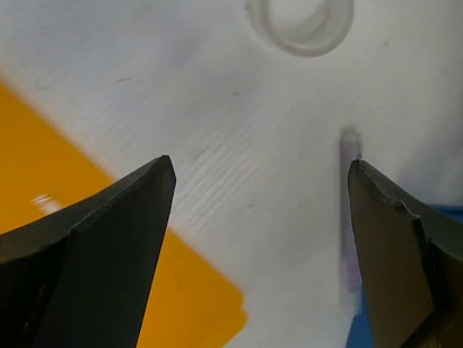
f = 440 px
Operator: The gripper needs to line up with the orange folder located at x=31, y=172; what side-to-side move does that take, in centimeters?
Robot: 11 centimeters left.
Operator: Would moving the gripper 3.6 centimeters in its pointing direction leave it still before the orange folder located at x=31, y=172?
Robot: No.
